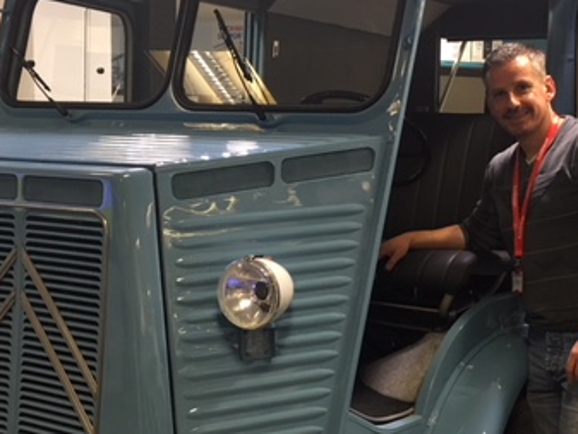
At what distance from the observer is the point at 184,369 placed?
2.16 m

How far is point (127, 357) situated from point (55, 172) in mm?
481

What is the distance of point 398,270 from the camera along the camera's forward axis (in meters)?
2.99

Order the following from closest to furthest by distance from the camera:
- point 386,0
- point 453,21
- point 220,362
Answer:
point 220,362 < point 386,0 < point 453,21

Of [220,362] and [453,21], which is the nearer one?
[220,362]

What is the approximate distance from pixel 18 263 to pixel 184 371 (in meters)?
0.51

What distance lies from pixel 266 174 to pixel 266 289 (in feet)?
1.02

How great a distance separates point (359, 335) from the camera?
7.70ft

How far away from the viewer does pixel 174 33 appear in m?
2.83

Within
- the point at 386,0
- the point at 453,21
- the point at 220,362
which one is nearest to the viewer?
the point at 220,362

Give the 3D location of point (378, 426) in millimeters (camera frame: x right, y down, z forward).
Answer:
(230, 540, 2428)

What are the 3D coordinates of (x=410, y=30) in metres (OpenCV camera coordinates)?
(0.32, -0.50, 2.53)

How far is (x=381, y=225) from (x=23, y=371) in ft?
3.13

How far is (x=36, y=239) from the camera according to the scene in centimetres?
230

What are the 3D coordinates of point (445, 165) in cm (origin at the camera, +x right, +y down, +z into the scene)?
(59, -20, 358)

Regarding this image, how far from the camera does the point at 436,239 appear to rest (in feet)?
9.70

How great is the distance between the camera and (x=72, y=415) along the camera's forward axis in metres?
2.24

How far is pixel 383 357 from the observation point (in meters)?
2.98

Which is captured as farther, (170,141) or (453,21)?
(453,21)

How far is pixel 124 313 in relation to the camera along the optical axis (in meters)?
2.13

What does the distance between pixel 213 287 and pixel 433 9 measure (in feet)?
7.16

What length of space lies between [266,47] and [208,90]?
11.8 inches
